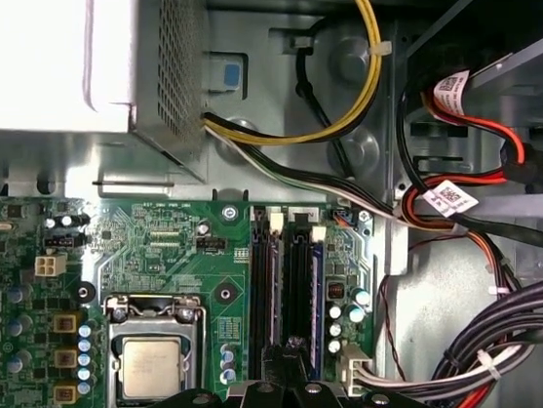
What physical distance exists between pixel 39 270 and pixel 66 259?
1.4 cm

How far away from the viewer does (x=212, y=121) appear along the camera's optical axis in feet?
0.63

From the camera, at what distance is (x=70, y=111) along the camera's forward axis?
64 millimetres

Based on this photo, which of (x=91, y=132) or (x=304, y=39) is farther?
(x=304, y=39)

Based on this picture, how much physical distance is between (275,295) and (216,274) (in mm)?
33

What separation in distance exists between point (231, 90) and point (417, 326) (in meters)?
0.18

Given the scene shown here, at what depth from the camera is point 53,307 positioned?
0.20 metres

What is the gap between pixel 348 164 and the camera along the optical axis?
22.0 centimetres

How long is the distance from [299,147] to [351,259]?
0.224 feet

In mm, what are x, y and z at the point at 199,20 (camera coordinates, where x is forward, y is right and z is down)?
(161, -30, -77)

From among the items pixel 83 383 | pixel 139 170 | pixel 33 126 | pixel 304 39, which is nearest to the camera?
pixel 33 126

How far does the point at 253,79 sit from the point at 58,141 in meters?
0.16

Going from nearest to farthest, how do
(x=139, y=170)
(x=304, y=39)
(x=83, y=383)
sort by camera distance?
(x=139, y=170), (x=83, y=383), (x=304, y=39)

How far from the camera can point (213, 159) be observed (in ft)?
0.71

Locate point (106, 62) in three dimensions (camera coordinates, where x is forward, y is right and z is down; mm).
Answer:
(64, -28, -24)

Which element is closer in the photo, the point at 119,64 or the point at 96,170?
the point at 119,64

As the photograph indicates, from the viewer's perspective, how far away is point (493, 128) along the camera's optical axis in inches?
5.72

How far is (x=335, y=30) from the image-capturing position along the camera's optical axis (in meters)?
0.22

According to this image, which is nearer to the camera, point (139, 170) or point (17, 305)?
point (139, 170)

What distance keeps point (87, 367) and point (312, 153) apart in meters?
0.17

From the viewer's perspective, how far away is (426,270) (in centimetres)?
23.1

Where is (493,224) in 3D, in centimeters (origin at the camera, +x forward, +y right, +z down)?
(14.9, 8.5, 0.8)

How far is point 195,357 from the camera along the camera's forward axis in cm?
19.9
